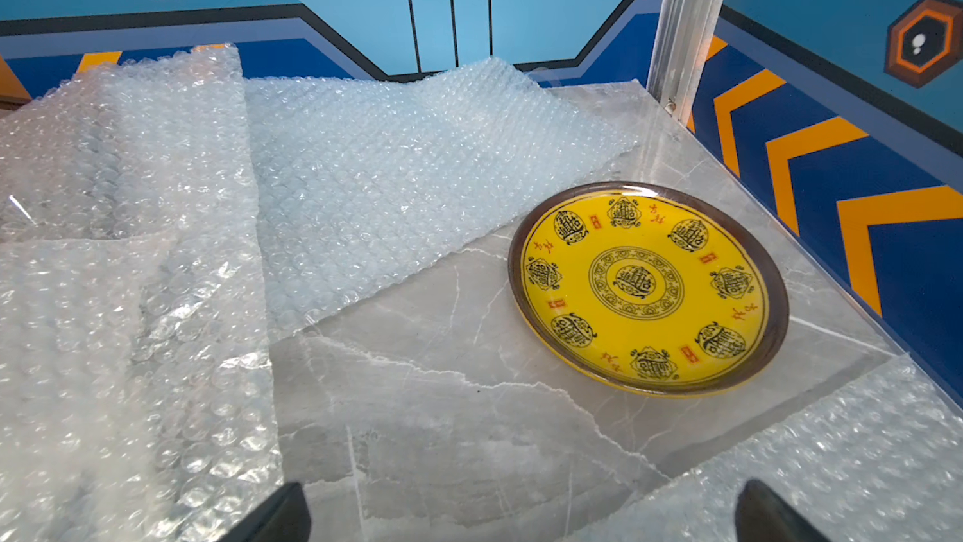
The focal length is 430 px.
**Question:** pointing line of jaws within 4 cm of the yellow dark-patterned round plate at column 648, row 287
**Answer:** No.

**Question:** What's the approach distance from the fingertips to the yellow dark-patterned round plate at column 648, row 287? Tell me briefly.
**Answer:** Something like 16.0 cm.

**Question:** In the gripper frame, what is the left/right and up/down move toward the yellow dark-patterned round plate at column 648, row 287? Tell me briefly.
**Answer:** It's 7.3 cm to the right and 3.9 cm down.

